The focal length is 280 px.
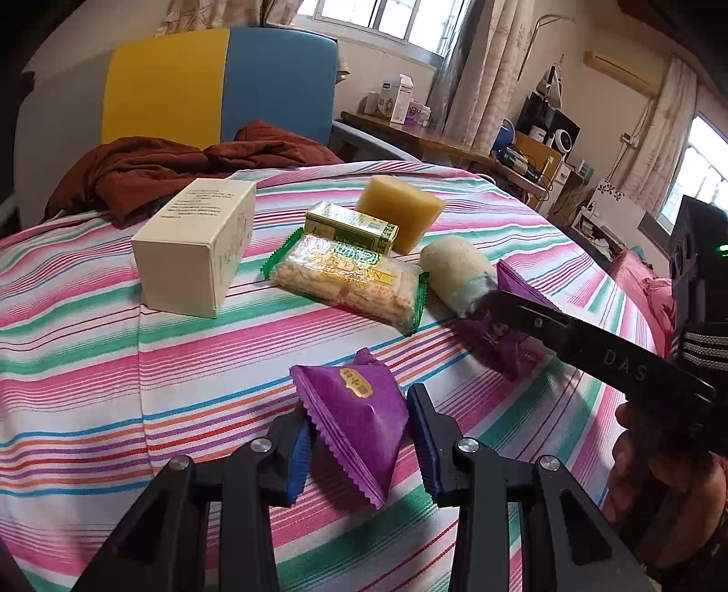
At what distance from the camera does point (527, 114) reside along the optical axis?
151.6 centimetres

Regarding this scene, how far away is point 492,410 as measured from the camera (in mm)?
147

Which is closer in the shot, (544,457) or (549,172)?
(544,457)

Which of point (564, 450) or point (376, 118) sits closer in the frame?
point (564, 450)

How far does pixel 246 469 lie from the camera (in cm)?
6.3

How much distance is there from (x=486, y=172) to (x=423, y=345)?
1243 millimetres

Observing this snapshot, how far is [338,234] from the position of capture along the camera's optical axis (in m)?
0.209

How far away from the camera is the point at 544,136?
1.500 m

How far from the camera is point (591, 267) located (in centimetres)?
42.8

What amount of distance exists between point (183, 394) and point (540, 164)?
2268 millimetres

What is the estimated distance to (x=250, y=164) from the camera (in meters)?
0.278

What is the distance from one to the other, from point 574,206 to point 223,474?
9.711 ft

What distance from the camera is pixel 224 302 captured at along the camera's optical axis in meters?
0.160

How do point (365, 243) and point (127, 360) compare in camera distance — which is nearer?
point (127, 360)

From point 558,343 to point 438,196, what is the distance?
0.357 metres

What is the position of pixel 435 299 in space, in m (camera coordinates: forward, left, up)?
(0.210, -0.056, 0.014)

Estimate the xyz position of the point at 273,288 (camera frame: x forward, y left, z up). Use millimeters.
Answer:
(179, 59, 19)

